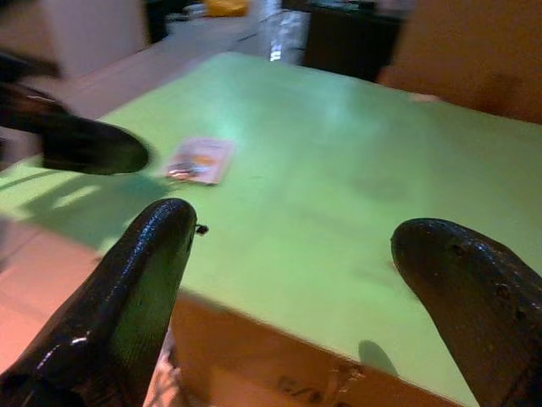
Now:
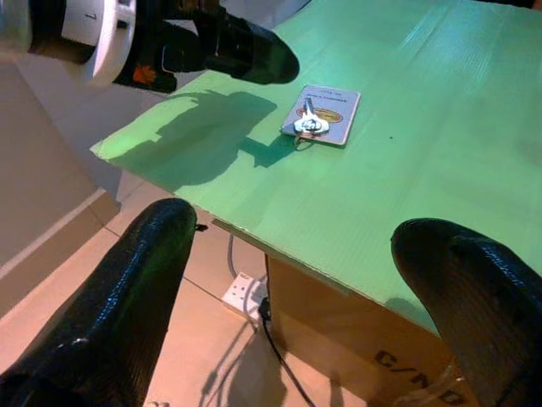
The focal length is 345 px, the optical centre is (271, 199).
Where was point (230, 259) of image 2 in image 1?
hidden
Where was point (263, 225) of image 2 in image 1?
hidden
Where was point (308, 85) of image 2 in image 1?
[187, 135]
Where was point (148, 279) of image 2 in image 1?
on the gripper
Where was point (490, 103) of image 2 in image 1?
[335, 149]
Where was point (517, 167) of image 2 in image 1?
[351, 196]
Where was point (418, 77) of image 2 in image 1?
[282, 129]
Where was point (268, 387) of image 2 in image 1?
out of view
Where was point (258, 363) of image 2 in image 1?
out of view
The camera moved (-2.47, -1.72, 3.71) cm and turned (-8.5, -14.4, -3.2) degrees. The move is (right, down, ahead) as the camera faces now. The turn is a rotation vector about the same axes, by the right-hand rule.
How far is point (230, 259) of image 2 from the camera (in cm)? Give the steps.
In image 1: hidden, so can't triangulate
Estimated depth ≈ 84.7 cm
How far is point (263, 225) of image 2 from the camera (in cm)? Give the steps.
In image 1: hidden, so can't triangulate
Estimated depth ≈ 21.2 cm
